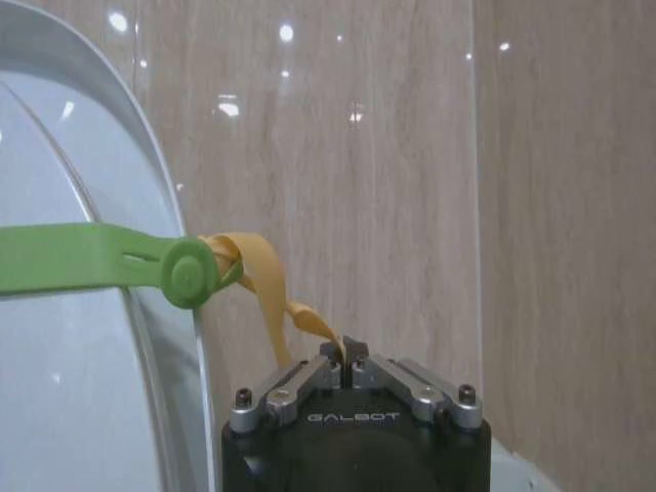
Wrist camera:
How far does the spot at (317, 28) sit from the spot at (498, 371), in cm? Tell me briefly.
42.1 centimeters
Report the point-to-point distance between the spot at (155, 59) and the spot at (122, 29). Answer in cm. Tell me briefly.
It's about 5.3 centimeters.
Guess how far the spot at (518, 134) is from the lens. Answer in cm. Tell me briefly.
About 42.2 centimeters from the camera.
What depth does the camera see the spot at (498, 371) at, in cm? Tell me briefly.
That's 42.0 centimeters.
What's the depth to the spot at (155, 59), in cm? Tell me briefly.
Depth: 43.3 centimeters.
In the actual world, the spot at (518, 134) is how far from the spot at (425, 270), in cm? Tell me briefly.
That's roughly 17.3 centimeters.
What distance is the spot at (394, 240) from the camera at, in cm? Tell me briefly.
Depth: 43.3 centimeters.
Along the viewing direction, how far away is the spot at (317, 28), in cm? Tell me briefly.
Roughly 46.4 centimeters.
